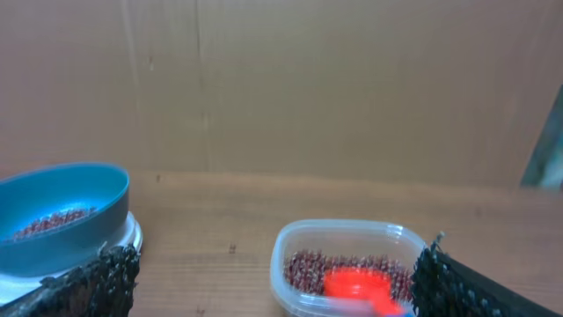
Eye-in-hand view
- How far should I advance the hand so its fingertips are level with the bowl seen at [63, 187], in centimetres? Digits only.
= 26.6
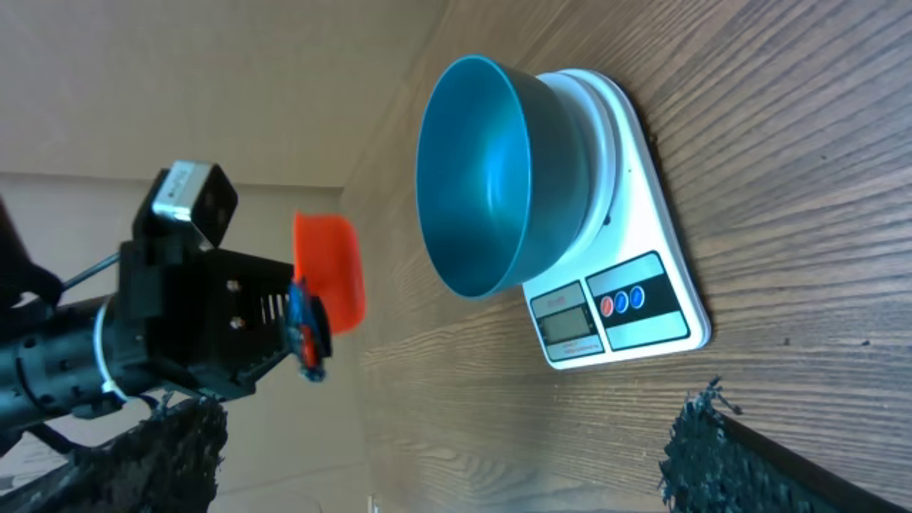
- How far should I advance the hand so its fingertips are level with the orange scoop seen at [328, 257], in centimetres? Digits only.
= 12.5
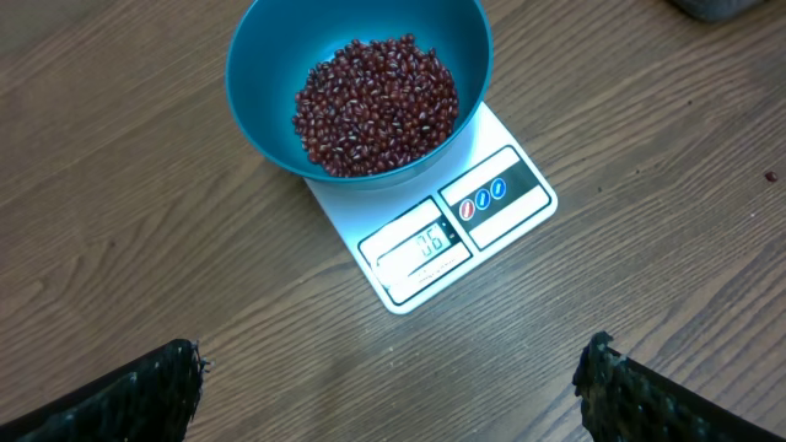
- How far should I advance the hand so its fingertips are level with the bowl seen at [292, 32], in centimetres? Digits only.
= 25.6
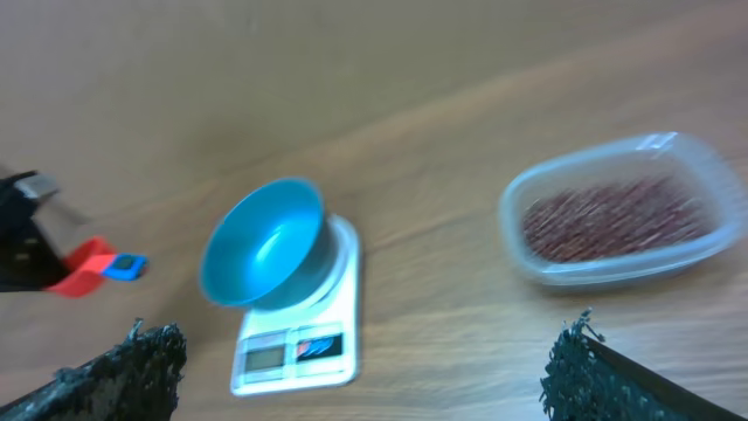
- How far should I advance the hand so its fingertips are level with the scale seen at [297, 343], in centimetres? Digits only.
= 25.2
